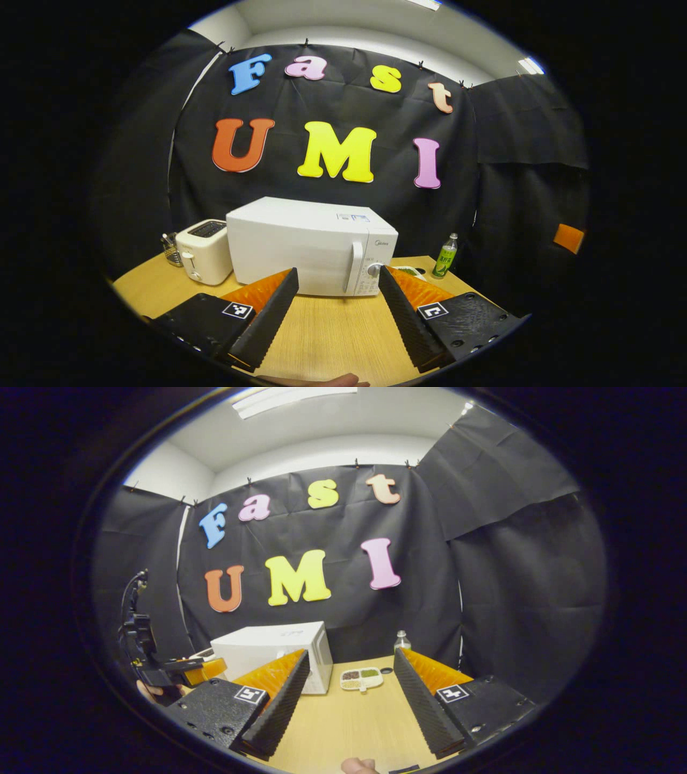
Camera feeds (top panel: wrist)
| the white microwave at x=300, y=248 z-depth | 34.9 cm |
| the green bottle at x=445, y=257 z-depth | 48.1 cm |
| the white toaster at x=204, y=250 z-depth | 29.0 cm |
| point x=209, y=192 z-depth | 62.9 cm |
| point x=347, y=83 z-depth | 72.2 cm |
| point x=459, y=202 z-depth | 83.2 cm |
